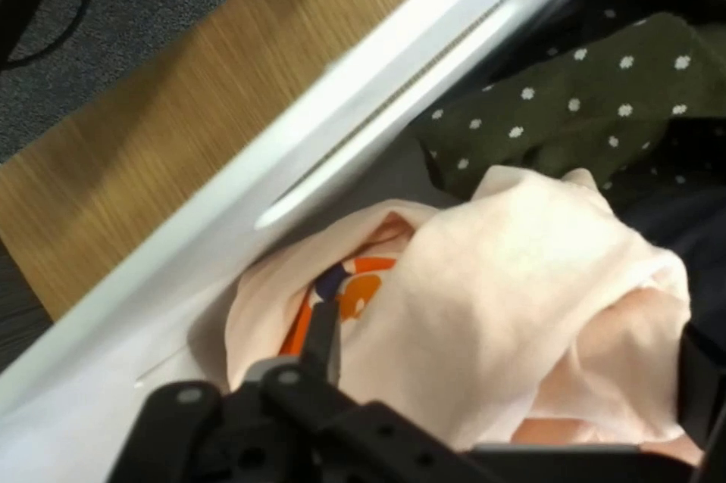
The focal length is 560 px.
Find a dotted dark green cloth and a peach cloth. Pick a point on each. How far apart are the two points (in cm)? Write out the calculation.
Dotted dark green cloth: pixel (708, 95), depth ≈ 16.2 cm
Peach cloth: pixel (516, 328), depth ≈ 13.9 cm
Gap across the image ≈ 8.9 cm
Depth gap = 16.2 − 13.9 = 2.3 cm
Total distance = √(gap across the image² + depth gap²) = √(8.9² + 2.3²) = 9.2 cm
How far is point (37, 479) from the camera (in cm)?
14.1
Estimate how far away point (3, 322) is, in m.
0.449
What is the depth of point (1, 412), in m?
0.113
